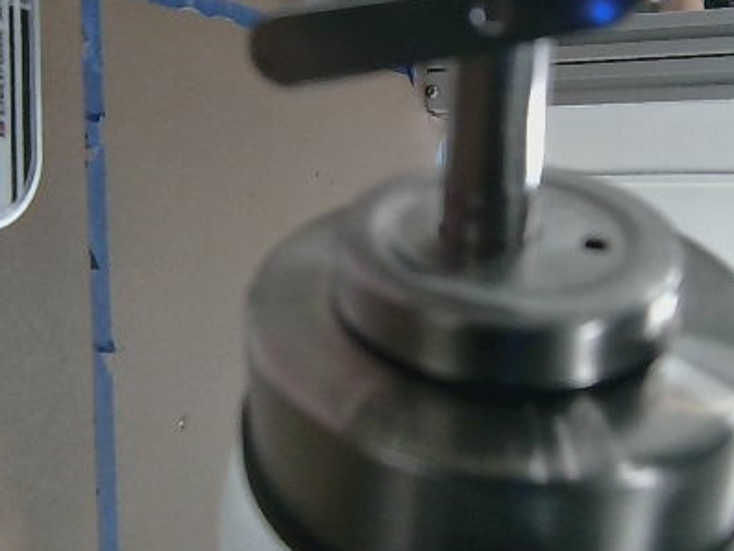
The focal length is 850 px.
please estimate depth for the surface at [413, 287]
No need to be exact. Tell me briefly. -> The surface at [413, 287] sits 14 centimeters from the camera.
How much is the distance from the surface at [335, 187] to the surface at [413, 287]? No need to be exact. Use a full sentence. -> A string stretched from the surface at [335, 187] to the surface at [413, 287] would measure 35 centimeters.
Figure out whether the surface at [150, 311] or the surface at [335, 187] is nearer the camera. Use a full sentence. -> Between the surface at [335, 187] and the surface at [150, 311], the lens is nearest to the surface at [150, 311].
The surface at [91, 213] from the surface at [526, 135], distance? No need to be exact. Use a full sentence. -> distance from the surface at [91, 213] to the surface at [526, 135] is roughly 19 centimeters
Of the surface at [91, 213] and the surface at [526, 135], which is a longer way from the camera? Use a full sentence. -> Of the surface at [91, 213] and the surface at [526, 135], the camera is farther from the surface at [91, 213].
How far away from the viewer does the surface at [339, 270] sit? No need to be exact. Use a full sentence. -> The surface at [339, 270] appears at a camera distance of 15 centimeters.
